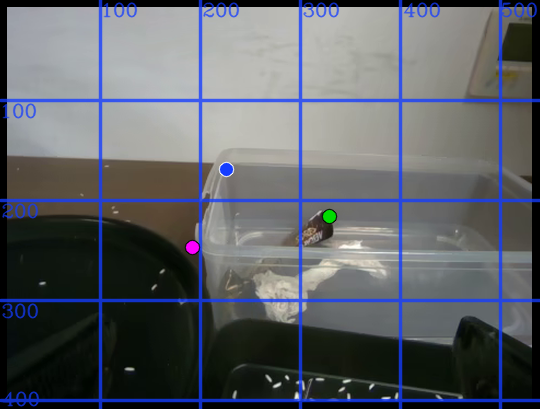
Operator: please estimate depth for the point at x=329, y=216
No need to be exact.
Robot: 44cm
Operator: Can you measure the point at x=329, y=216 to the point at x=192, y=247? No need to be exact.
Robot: 17cm
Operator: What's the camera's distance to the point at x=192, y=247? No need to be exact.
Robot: 42cm
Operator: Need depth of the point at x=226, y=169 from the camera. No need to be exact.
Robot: 39cm
